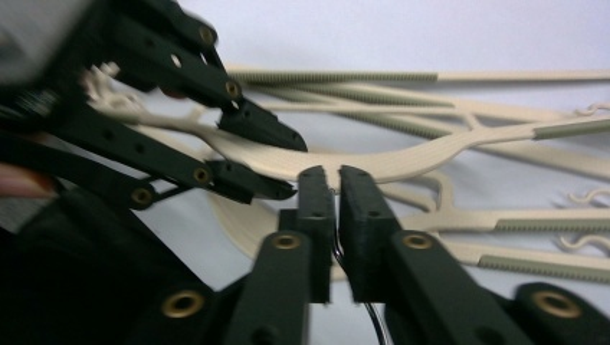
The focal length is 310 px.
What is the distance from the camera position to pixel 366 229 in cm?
7.2

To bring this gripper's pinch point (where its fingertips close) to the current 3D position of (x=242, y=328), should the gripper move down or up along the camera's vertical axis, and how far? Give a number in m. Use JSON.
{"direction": "down", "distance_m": 0.017}

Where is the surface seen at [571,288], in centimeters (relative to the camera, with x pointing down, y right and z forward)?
(5.8, 13.3, 15.4)

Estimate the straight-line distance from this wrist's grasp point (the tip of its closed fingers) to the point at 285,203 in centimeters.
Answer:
8.0

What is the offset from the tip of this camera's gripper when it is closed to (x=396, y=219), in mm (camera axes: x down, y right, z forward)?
(4, 13, -39)

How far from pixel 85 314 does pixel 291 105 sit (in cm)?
22.2

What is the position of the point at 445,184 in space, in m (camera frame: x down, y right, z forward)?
(0.007, 0.083, 0.184)

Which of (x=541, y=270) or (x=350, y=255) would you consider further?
(x=541, y=270)

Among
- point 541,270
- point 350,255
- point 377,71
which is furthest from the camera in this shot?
point 377,71

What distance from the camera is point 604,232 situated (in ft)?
0.540

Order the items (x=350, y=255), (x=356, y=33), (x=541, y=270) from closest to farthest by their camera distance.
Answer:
(x=350, y=255) → (x=541, y=270) → (x=356, y=33)

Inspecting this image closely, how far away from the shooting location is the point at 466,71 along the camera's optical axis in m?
0.226

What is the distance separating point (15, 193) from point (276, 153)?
85 millimetres

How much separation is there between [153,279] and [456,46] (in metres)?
0.305

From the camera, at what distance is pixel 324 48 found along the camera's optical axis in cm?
24.9

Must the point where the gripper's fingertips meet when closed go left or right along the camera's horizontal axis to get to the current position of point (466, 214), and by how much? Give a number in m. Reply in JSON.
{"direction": "right", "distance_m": 0.082}

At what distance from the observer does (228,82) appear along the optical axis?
129mm

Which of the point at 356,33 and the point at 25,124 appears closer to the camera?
the point at 25,124

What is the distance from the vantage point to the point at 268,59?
9.79 inches

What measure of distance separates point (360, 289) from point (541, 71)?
23.5 centimetres

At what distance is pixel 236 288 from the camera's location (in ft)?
0.199

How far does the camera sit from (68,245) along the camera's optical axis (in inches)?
10.71

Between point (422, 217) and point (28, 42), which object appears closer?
point (28, 42)

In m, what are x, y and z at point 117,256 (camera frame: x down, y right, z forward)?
(0.073, -0.161, 0.267)

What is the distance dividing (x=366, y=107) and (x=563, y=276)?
144 millimetres

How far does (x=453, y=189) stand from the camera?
0.184 m

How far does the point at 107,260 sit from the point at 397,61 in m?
0.288
